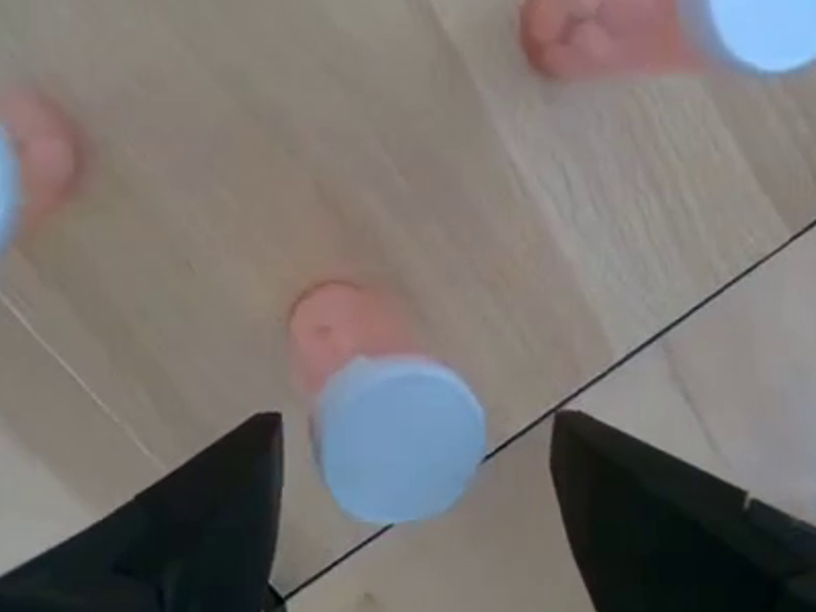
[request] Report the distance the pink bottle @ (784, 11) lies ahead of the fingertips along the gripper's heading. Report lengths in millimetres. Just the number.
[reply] 11
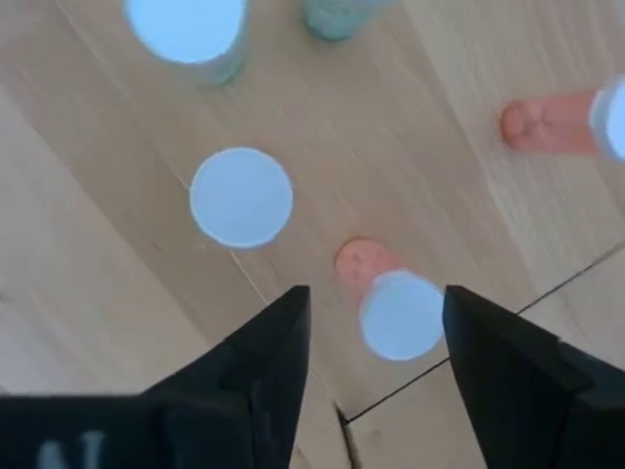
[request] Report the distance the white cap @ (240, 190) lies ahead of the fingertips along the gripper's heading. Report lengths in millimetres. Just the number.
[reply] 8
